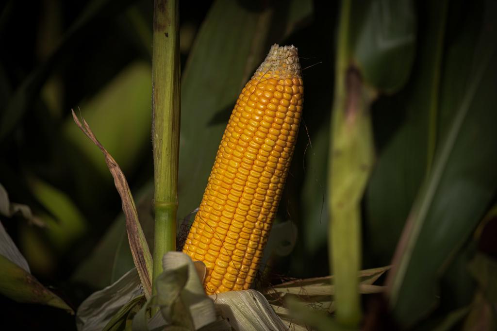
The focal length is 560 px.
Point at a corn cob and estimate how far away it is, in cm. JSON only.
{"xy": [248, 173], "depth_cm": 38.1}
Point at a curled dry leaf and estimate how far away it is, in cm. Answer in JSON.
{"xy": [128, 211], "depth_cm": 39.5}
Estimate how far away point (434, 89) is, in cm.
41.9
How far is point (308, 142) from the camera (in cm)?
49.5
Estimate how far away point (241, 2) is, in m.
0.456
